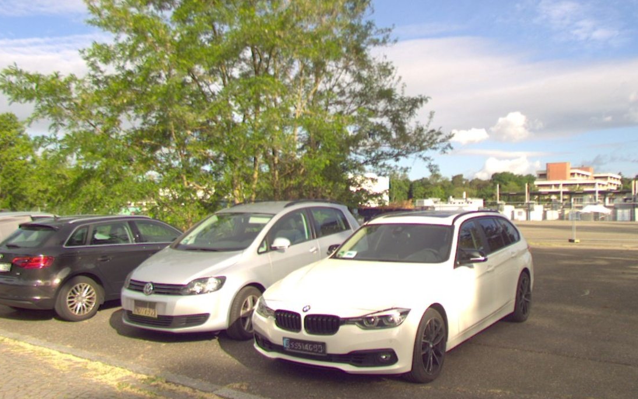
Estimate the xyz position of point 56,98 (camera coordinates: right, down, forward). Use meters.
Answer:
(-6.48, -2.43, 14.50)

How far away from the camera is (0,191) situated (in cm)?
5748

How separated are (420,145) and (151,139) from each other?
8.57 m

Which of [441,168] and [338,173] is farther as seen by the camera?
[441,168]

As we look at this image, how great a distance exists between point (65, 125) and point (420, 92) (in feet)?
36.4

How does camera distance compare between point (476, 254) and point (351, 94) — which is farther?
point (351, 94)

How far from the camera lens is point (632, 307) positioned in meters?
7.87

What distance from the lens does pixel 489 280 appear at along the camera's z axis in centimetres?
618

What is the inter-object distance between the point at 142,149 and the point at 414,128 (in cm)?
817

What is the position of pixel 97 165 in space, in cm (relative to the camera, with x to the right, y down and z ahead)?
(-501, -76, 1330)

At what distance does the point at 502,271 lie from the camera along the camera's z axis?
259 inches

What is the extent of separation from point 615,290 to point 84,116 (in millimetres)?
12115

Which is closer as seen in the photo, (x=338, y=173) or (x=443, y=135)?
(x=338, y=173)

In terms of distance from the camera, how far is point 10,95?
47.4 ft

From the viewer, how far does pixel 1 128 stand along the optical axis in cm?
5902

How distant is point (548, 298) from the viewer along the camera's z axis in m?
8.63

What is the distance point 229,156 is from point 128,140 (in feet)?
8.93

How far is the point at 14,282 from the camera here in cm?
773

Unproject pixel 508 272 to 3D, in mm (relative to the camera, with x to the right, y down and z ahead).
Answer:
(2195, 822, 6696)

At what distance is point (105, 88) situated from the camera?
1531 cm

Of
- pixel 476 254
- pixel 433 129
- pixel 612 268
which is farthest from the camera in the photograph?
pixel 433 129

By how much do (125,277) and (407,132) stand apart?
12.4 meters

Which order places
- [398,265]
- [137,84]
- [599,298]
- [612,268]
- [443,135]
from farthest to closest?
[443,135], [137,84], [612,268], [599,298], [398,265]
